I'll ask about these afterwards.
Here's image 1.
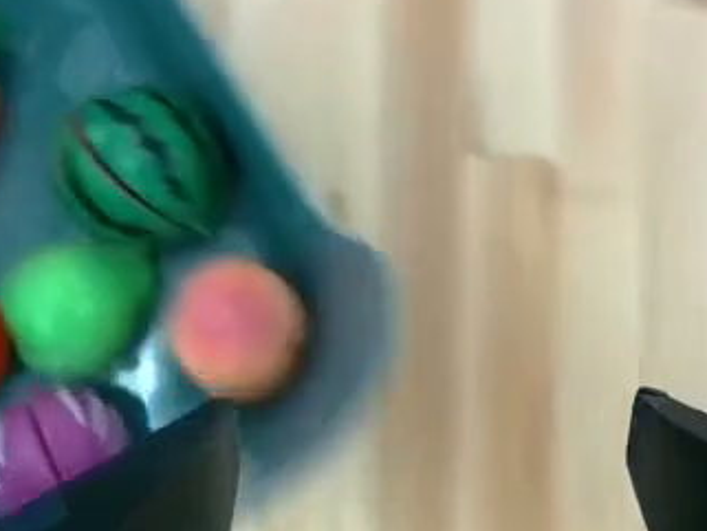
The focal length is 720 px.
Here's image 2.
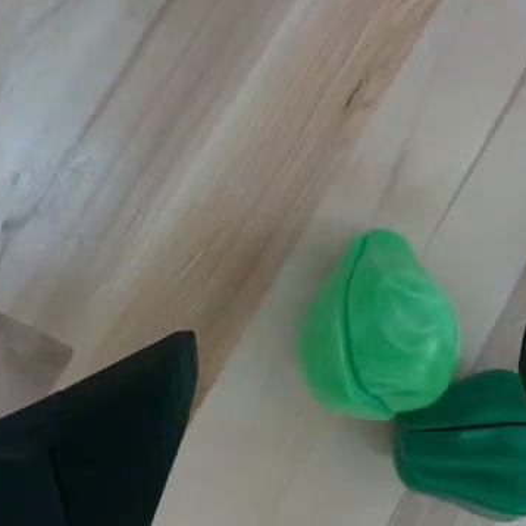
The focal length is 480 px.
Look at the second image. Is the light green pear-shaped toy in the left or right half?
right
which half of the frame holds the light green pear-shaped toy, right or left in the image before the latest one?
left
